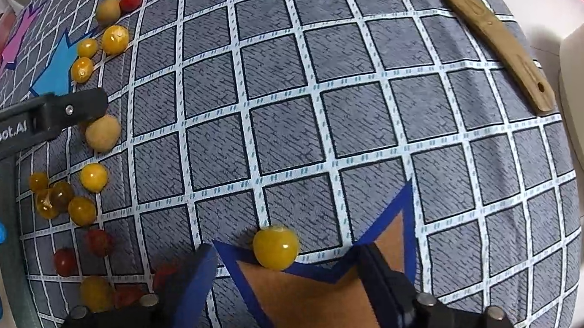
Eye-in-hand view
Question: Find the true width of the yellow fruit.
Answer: Approximately 0.9 inches

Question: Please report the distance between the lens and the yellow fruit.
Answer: Approximately 4.5 inches

